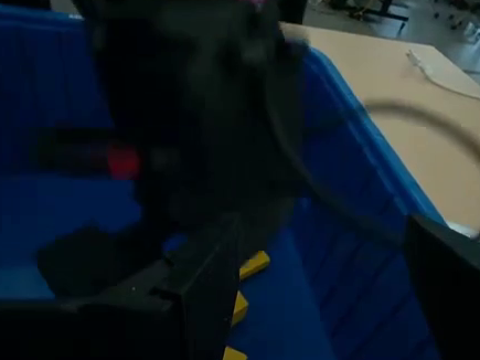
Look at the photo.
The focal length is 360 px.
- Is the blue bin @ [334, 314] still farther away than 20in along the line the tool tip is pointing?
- no
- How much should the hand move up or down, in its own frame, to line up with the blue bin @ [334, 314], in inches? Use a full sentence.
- For the arm to point straight at the blue bin @ [334, 314], its up/down shift in the tool frame is 8.5in down.
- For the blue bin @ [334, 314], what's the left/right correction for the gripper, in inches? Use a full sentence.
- Taken left-right from the claw, the blue bin @ [334, 314] is located 1.4in right.
